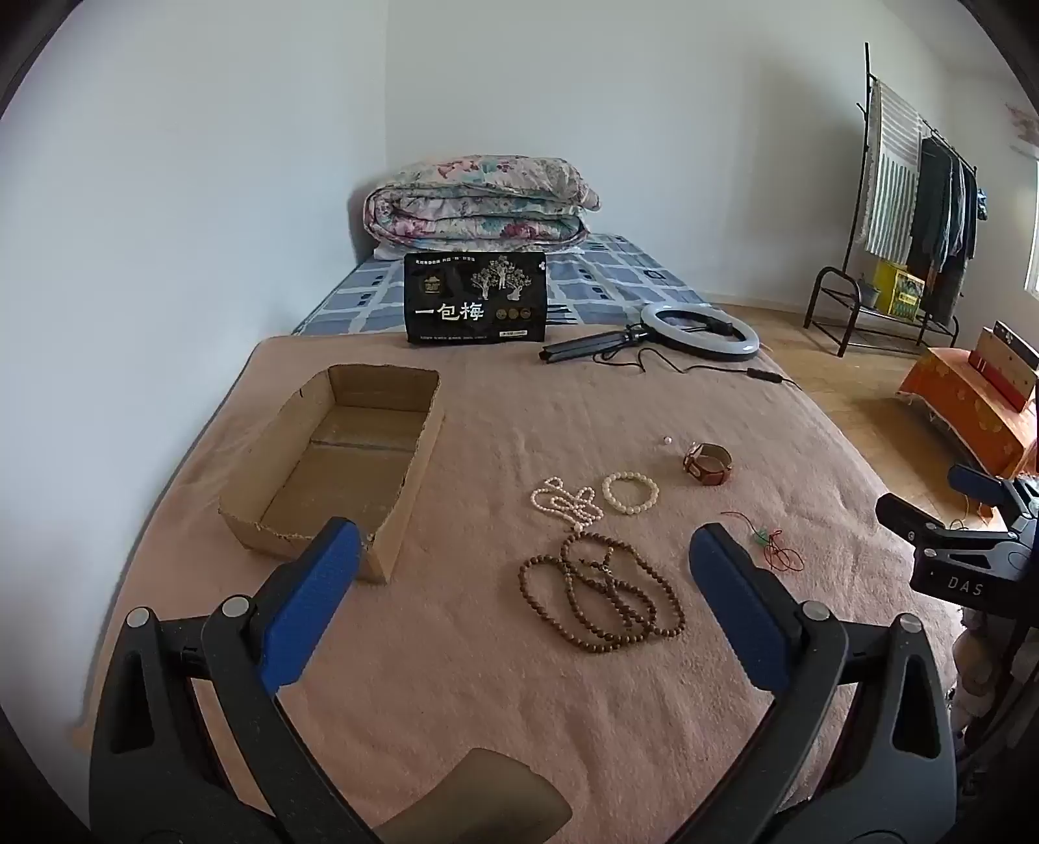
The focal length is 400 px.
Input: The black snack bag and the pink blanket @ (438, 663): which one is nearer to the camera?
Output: the pink blanket
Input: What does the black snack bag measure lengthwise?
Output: about 9.3 inches
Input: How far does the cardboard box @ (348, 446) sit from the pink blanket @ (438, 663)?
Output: about 10.9 inches
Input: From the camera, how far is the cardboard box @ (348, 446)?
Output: about 17.4 inches
